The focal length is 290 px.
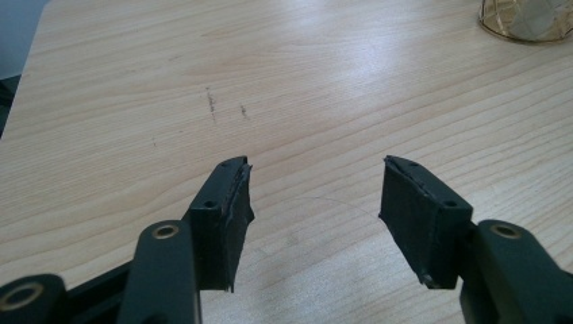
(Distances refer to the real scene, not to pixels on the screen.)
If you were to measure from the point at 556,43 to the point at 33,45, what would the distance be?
466mm

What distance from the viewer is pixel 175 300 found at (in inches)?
1.95

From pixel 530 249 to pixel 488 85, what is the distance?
0.19 metres

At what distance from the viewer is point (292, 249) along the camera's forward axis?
5.69 inches

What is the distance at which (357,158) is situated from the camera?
0.17m

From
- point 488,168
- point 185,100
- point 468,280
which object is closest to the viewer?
point 468,280

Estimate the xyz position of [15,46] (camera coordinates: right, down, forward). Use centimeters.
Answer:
(-99.0, -42.3, 106.5)

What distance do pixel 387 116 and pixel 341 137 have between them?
0.117 feet

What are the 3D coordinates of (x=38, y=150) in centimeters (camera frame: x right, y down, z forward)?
(-17.1, -0.8, 20.1)

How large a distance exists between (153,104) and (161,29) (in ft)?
0.38

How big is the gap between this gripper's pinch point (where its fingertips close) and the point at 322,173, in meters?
0.06

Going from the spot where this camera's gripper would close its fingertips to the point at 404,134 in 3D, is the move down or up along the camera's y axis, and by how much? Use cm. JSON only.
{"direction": "up", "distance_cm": 2.5}

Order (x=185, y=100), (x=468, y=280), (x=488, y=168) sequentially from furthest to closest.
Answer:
(x=185, y=100) → (x=488, y=168) → (x=468, y=280)

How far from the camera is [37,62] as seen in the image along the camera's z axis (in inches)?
10.61

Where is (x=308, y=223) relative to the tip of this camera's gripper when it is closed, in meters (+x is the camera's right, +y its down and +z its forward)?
(0.002, 0.024, 0.039)

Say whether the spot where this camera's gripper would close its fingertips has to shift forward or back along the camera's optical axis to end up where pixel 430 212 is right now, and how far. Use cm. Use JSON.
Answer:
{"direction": "back", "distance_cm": 3.9}

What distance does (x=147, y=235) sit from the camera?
66mm

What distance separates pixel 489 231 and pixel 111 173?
19.5cm

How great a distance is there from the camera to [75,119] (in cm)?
21.8

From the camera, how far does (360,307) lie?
0.415 ft

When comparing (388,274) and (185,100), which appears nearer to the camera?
(388,274)

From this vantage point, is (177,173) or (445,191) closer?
(445,191)

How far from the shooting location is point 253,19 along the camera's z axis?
11.28 inches

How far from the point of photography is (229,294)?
134 millimetres

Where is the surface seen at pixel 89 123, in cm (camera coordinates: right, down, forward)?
(-14.4, -2.8, 21.4)

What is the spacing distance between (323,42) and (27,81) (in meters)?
0.26

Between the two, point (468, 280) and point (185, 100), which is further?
point (185, 100)
